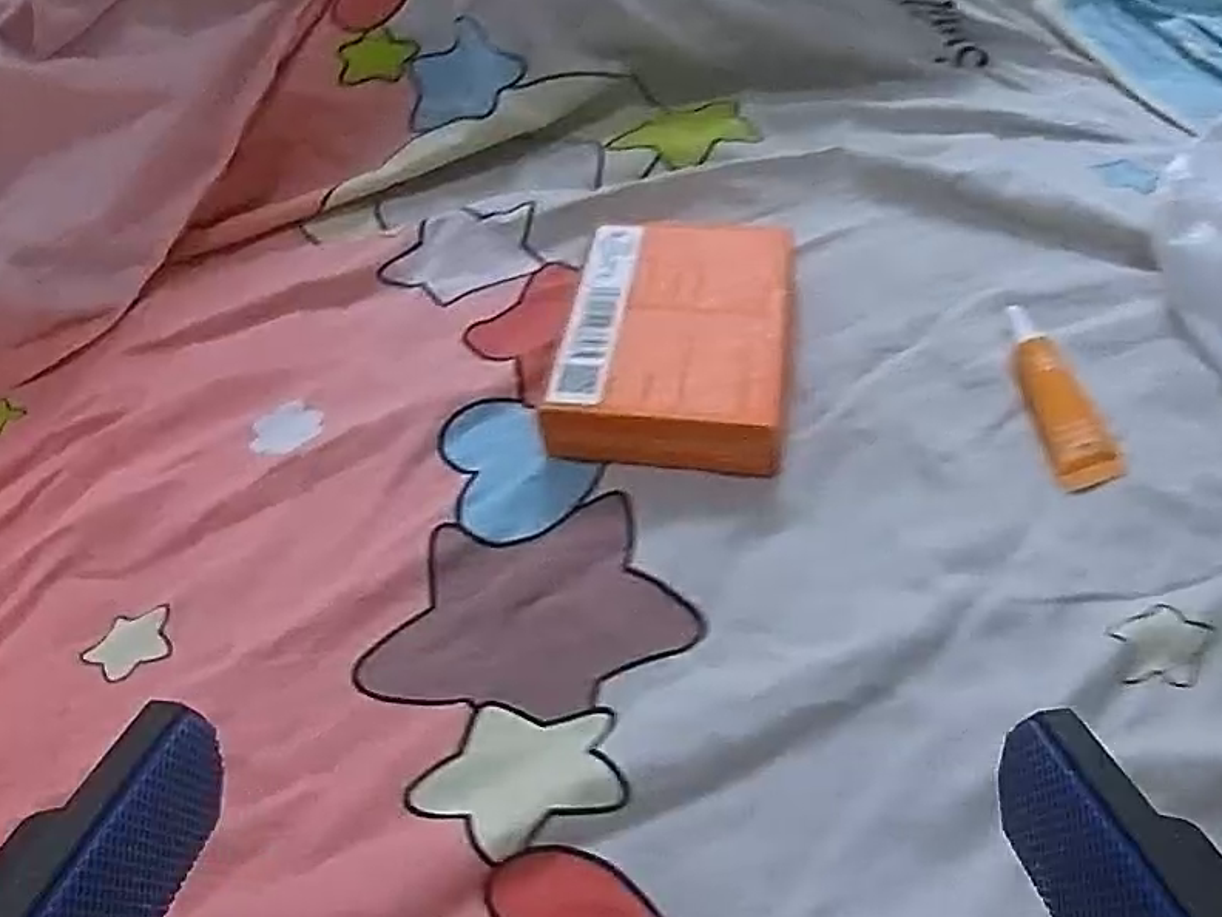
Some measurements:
Input: how wide the orange box at (670, 368) is (centimeters)?
Output: About 7.6 cm.
Input: Estimate the true distance between the orange box at (670, 368) and the quilt at (878, 622). [centimeters]
Output: About 10.3 cm.
Input: Depth to the orange box at (670, 368), please. [centimeters]
Output: About 30.1 cm.
